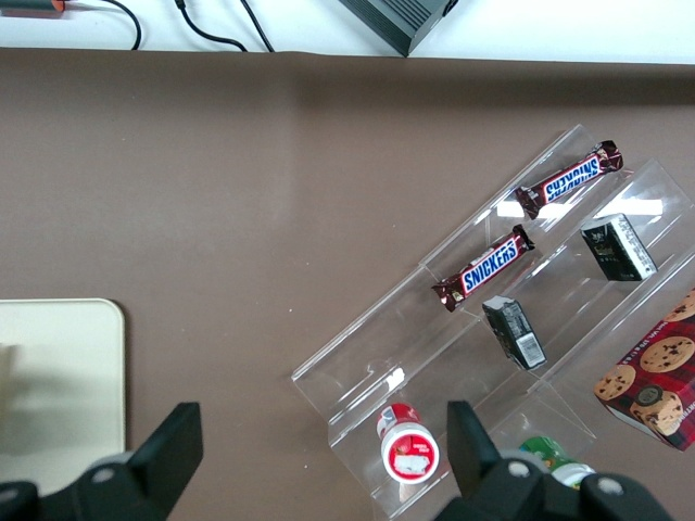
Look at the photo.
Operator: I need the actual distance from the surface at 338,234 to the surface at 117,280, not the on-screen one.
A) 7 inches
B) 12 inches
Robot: B
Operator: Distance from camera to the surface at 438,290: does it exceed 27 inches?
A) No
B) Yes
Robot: A
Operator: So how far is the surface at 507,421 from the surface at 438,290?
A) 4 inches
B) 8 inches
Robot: B
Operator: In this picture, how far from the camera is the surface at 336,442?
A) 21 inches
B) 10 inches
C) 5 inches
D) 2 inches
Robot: A
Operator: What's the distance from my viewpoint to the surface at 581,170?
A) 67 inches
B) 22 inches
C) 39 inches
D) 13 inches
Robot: B
